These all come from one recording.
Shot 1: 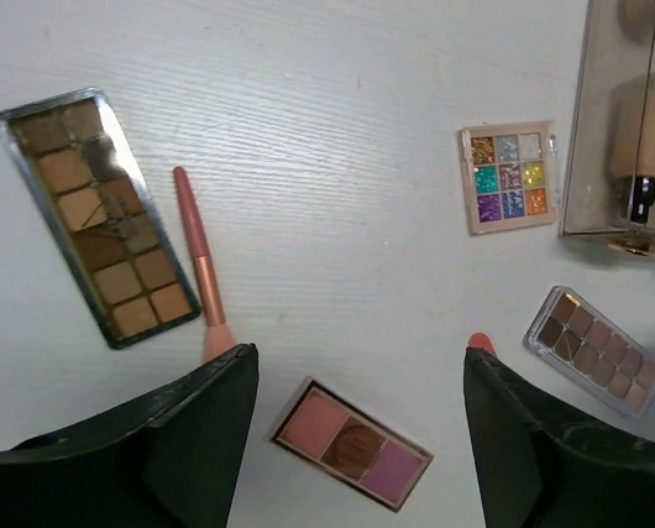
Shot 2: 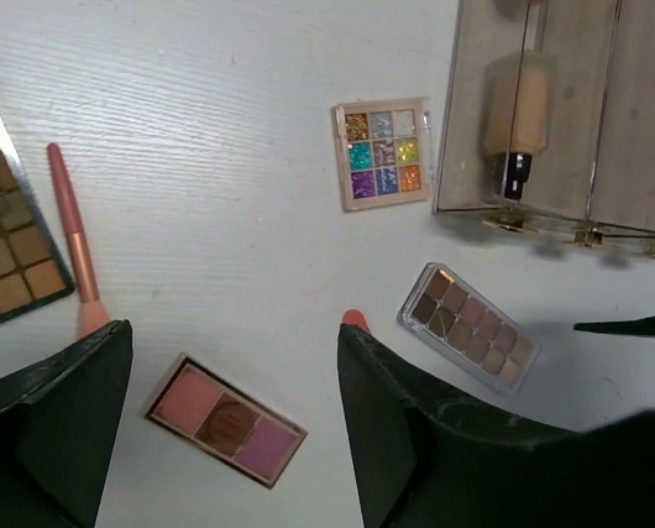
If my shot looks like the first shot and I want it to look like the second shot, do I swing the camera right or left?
right
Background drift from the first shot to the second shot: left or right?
left
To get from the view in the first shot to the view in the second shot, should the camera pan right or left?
right
